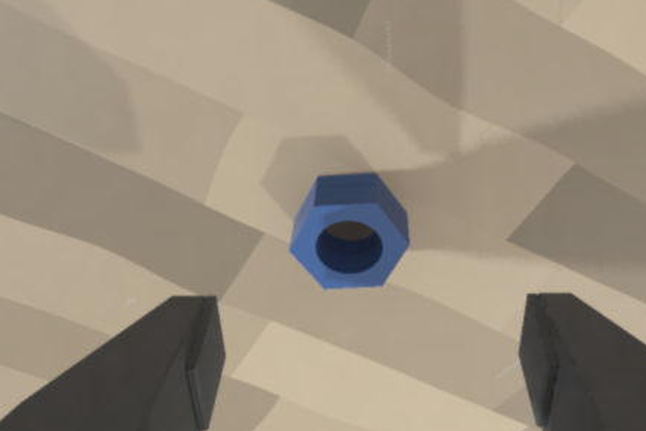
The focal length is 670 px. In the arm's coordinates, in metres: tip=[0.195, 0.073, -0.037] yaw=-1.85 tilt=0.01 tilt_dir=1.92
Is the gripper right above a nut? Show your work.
Nut: at (346, 255)
Spot straight below the gripper: (372, 221)
Gap right in the image ≈ -0.007 m
Gap up in the image ≈ -0.006 m
Image right, in the arm's axes = (cos(yaw), sin(yaw)) = (cos(-1.85), sin(-1.85)) = (-0.276, -0.961)
Image up, in the arm's axes = (-sin(yaw), cos(yaw)) = (0.961, -0.276)
Move = gap right · image right + gap up · image up = -0.007 · (-0.276, -0.961) + (-0.006) · (0.961, -0.276) = (-0.004, 0.008) m
Goal = tip + move = (0.195, 0.073) + (-0.004, 0.008) = (0.191, 0.081) m
Distance to move = √((-0.004)² + 0.008²) = 0.009 m
Lined up (within 0.02 m)? 0.009 < 0.02, so yes
